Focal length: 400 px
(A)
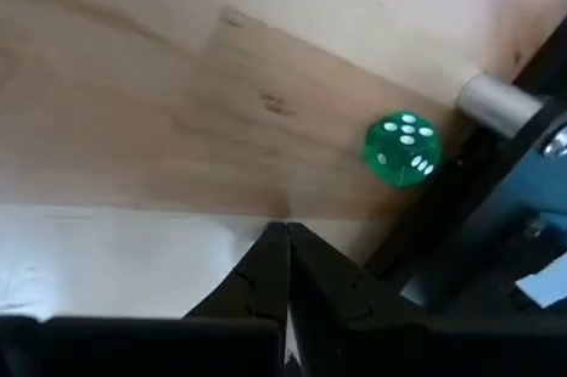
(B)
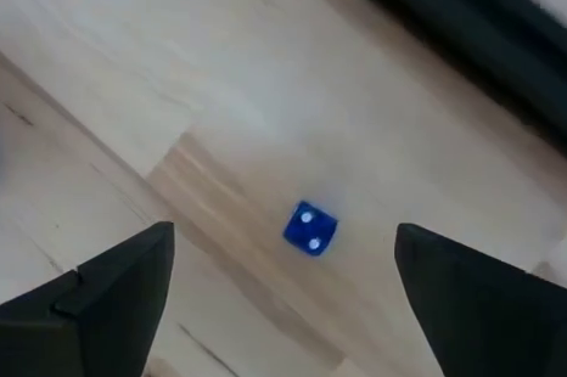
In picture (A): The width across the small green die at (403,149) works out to 19 millimetres.
